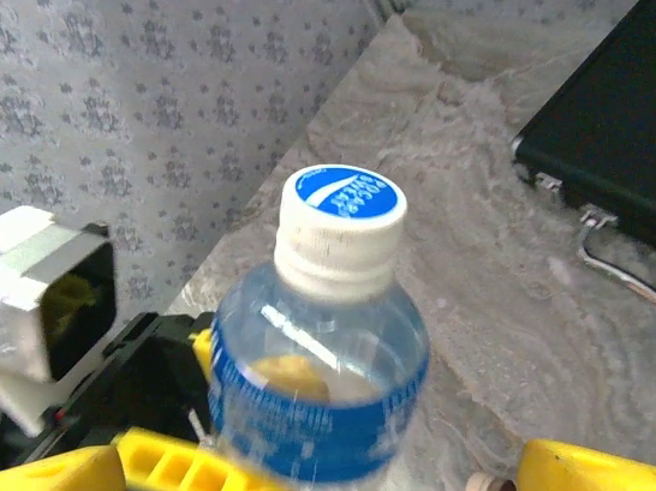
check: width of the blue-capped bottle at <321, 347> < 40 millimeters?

nope

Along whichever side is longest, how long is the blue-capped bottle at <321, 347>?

It comes to about 93 millimeters.

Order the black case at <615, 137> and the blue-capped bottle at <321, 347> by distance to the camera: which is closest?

Pretty sure it's the blue-capped bottle.

